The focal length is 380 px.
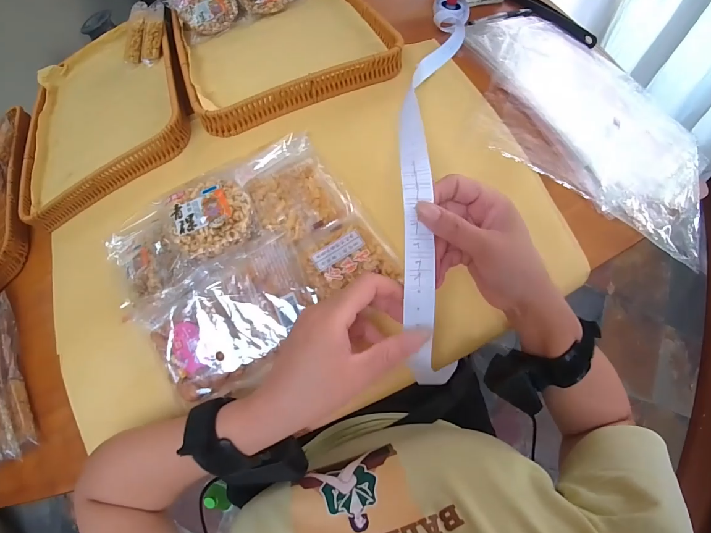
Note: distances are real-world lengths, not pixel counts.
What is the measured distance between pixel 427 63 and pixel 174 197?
31.8 centimetres

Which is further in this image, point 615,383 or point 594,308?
point 594,308

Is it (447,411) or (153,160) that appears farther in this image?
(447,411)

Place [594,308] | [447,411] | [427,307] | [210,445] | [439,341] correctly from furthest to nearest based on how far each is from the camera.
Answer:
1. [594,308]
2. [447,411]
3. [439,341]
4. [427,307]
5. [210,445]

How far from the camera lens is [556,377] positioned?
10.91 inches

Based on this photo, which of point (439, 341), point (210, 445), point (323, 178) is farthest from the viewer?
point (323, 178)

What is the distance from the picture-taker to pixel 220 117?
0.360 meters

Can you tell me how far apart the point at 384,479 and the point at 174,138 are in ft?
1.280

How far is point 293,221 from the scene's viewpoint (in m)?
0.334

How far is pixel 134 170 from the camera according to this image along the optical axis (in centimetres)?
36.8

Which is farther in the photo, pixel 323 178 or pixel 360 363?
pixel 323 178

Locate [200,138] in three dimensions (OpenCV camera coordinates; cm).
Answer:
(-17.7, -15.0, 39.2)

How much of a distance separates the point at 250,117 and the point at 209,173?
0.080 m

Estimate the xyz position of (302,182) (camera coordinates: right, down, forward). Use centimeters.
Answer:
(-4.9, -7.8, 34.1)

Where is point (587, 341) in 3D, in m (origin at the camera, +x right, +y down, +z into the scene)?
(0.189, 0.057, 0.261)

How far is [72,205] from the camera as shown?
0.357 metres

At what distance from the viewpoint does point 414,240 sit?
0.249m

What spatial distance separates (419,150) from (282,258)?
0.139 metres

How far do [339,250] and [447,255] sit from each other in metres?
0.090

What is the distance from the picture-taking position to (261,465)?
24.4cm

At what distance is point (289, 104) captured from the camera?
39.0 centimetres

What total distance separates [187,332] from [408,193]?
210 mm

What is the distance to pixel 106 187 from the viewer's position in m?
0.367
